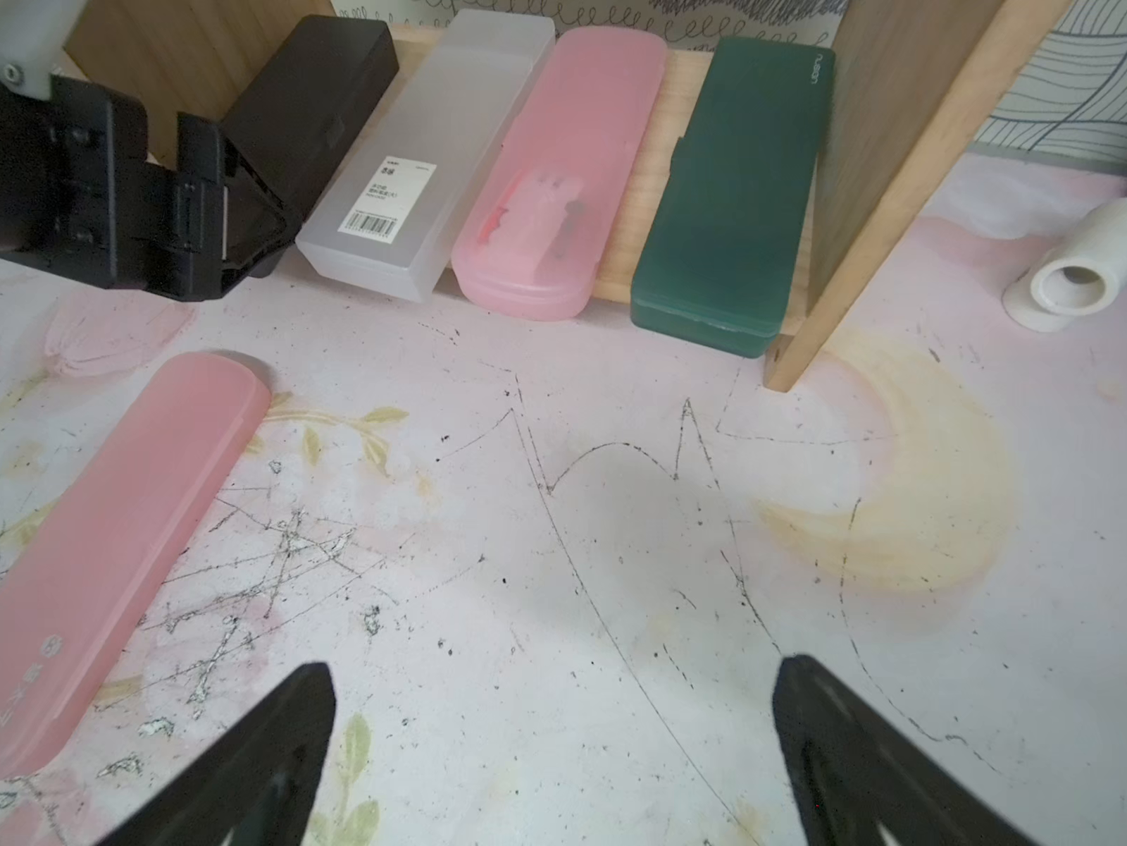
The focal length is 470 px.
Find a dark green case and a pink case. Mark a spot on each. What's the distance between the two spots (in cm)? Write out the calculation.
Dark green case: pixel (718, 259), depth ≈ 22.0 cm
Pink case: pixel (3, 697), depth ≈ 22.6 cm
Difference across the image ≈ 39.1 cm
Depth difference = 22.6 - 22.0 = 0.6 cm
Total distance = sqrt(difference across the image^2 + depth difference^2) = sqrt(39.1^2 + 0.6^2) = 39.1 cm
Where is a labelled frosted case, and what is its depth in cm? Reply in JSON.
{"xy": [380, 233], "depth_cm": 24.1}
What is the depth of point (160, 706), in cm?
23.7
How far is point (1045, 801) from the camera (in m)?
0.199
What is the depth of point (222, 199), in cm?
19.7
